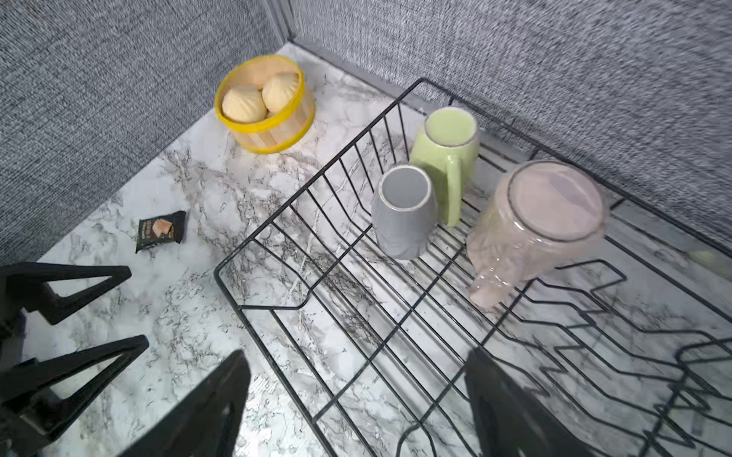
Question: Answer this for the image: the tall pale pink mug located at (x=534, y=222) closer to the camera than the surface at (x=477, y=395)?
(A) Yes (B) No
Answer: B

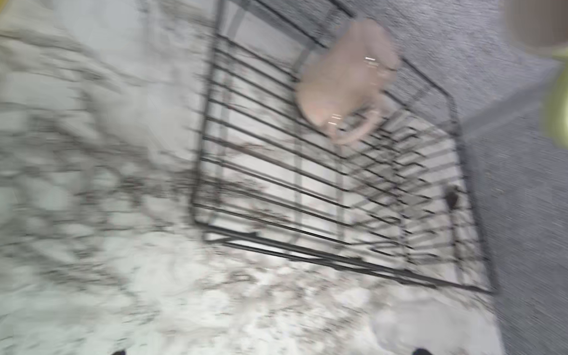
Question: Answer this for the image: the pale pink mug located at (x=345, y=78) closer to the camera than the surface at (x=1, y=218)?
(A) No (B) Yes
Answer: A

